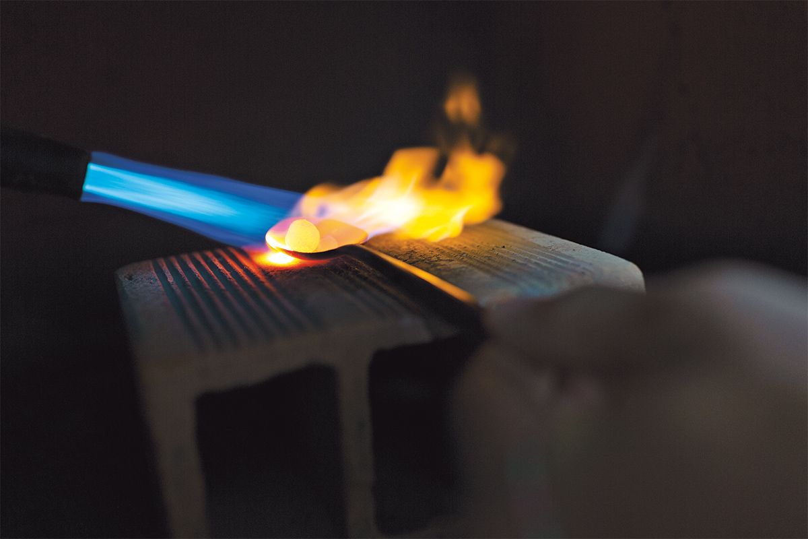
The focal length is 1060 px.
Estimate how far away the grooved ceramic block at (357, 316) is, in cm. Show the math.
Edges: (129, 339), (642, 283)
Real size: about 18.9 cm
Size in the image = sqrt((642 - 129)^2 + (339 - 283)^2) = 516 px
Distance from the camera = focal length * real size / size in the image = 1060 * 18.9 / 516 = 38.8 cm
